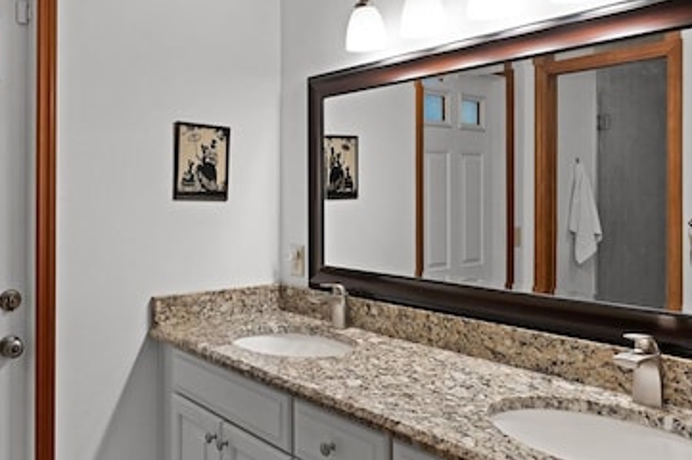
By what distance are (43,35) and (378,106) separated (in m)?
1.12

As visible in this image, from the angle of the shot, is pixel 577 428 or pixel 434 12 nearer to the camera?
pixel 577 428

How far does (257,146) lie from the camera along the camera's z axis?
8.04 ft

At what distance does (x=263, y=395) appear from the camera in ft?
5.63

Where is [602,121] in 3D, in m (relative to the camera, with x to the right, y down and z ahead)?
(0.63, -0.27, 1.67)

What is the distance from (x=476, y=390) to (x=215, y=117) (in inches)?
52.5

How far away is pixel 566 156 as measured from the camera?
1742 mm

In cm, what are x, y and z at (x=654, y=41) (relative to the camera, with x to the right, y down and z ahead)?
(71, -44, 156)

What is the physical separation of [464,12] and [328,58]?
595mm

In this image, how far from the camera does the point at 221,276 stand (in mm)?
2356

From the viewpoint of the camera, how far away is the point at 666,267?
1.58 m

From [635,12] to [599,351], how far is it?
81 centimetres

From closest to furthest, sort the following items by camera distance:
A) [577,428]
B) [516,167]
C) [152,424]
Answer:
[577,428] → [516,167] → [152,424]

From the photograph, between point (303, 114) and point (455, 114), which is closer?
point (455, 114)

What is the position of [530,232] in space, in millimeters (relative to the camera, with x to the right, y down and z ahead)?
(493, 4, 1828)

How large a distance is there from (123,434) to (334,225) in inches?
40.7

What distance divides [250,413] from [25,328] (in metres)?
0.77

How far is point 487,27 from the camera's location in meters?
1.86

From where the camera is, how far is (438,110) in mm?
2026

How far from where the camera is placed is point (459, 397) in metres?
1.53

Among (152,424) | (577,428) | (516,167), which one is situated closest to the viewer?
(577,428)

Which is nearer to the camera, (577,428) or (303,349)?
(577,428)

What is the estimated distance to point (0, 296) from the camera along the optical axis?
1.83m
